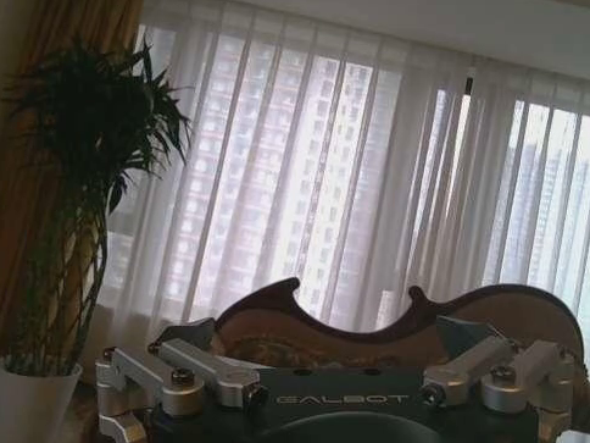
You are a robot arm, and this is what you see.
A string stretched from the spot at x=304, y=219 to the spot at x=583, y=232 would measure 1.7 metres.
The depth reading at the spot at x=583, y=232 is 2.8 metres.
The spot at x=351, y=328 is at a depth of 2.7 metres.
